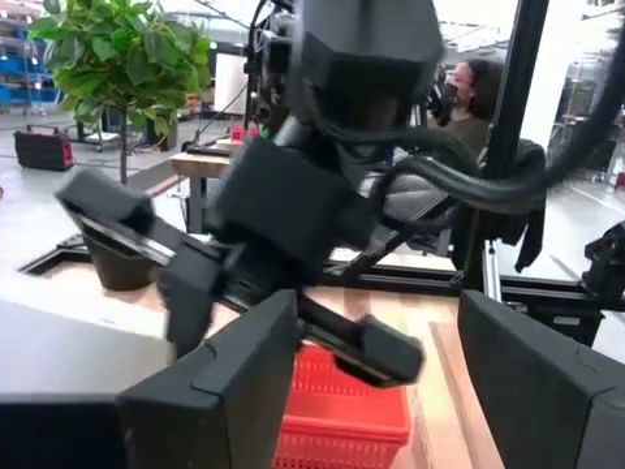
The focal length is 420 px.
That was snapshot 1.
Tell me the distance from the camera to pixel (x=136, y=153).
520.4 centimeters.

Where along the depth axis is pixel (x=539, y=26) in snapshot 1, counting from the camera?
57.8 centimeters.

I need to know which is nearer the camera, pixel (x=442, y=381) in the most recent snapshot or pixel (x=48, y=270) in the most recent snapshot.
Pixel (x=442, y=381) in the most recent snapshot.

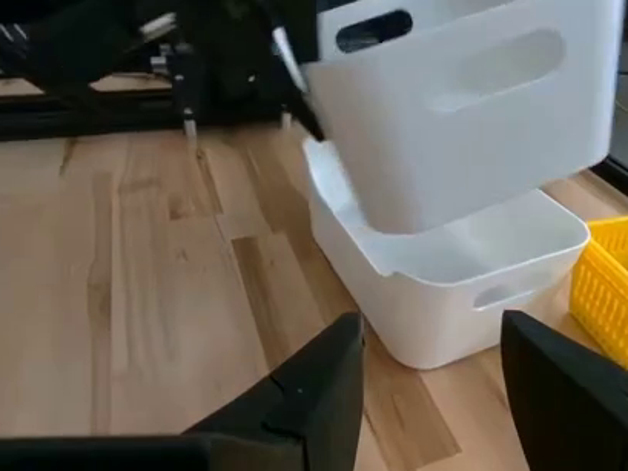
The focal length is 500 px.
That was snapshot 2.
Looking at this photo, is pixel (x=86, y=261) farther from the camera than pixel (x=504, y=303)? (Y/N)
Y.

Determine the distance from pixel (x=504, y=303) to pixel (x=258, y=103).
41.1 centimeters.

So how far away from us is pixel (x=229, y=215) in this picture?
46.6 centimeters.

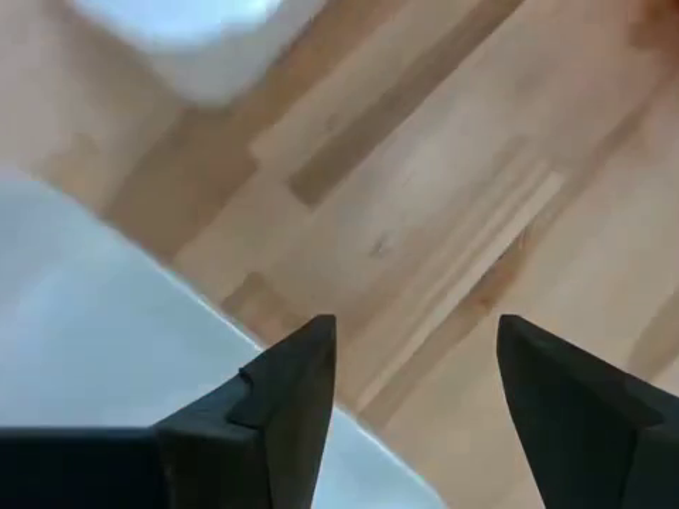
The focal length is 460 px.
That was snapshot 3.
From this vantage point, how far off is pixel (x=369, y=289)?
23.7 centimeters.

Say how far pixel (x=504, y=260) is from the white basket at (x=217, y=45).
18.6 centimeters.

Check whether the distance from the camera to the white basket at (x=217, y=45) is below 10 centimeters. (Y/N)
N.

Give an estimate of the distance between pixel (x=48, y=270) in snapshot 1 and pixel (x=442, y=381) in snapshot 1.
64.9 centimeters.

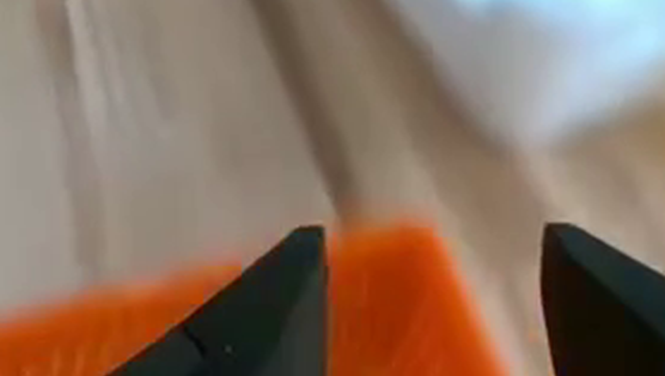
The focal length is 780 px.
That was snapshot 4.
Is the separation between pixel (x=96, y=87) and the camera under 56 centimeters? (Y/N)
Y.

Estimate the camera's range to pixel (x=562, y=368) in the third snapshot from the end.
7.1 centimeters.

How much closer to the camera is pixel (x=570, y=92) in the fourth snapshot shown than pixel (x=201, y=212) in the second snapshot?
14.6 centimeters.

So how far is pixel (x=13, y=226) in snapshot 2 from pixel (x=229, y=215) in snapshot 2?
17.3 centimeters.

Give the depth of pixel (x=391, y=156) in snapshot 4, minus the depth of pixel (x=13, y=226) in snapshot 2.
-10.8 centimeters.

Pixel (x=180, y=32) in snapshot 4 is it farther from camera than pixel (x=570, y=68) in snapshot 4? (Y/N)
Y.

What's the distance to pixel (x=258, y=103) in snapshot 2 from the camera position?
60.8 centimeters.

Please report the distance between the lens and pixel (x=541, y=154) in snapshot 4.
35.1 centimeters.

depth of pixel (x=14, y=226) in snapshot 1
310.1 centimeters.

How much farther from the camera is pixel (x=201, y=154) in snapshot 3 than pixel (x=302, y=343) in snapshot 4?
15.0 centimeters.

